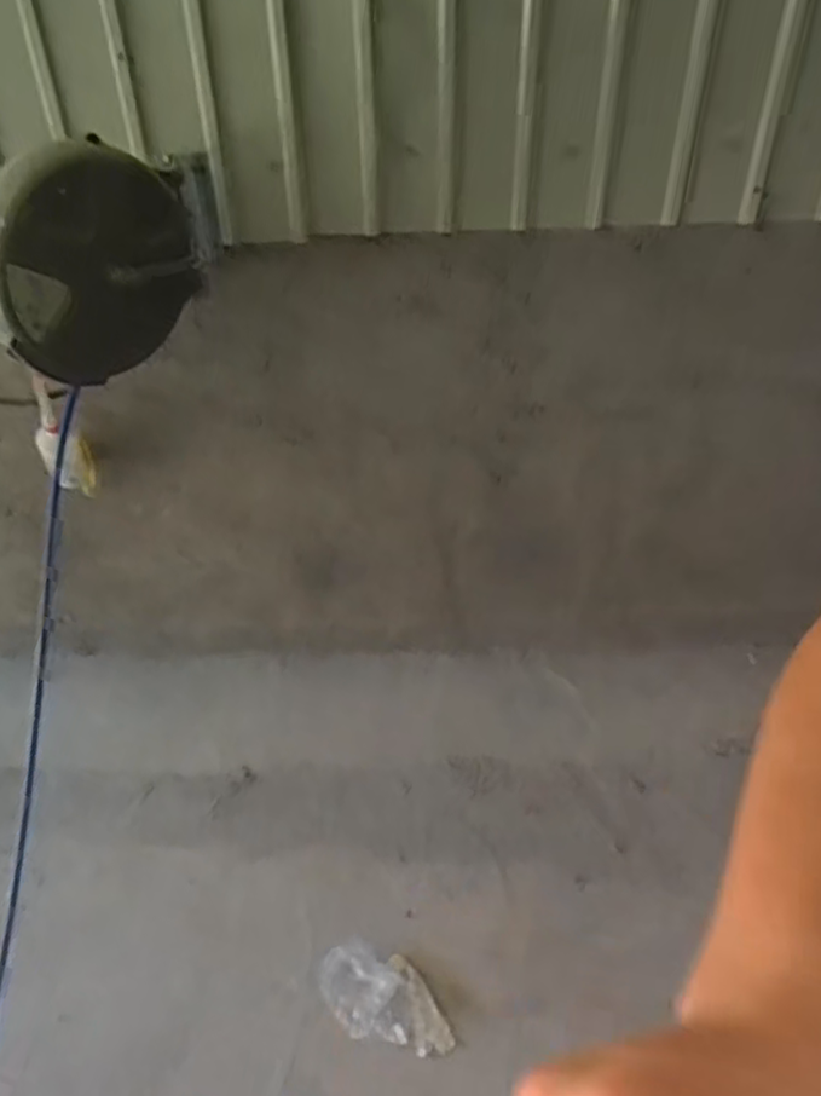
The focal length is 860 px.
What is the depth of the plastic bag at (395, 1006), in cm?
133.4
